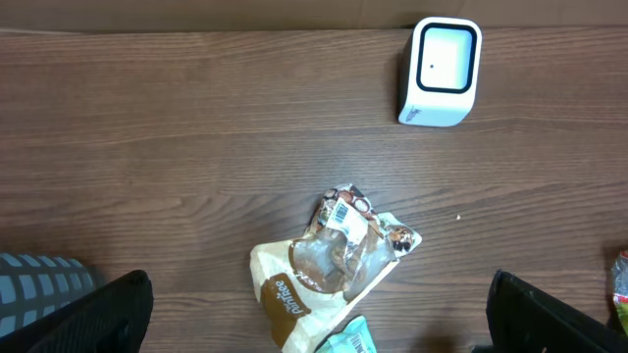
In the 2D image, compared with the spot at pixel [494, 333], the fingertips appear higher.
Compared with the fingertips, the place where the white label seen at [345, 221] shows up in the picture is higher.
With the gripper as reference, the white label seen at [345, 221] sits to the right.
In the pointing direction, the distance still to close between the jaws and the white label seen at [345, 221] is 25 centimeters.
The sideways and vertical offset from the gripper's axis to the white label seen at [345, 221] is 4 centimeters right and 14 centimeters down.
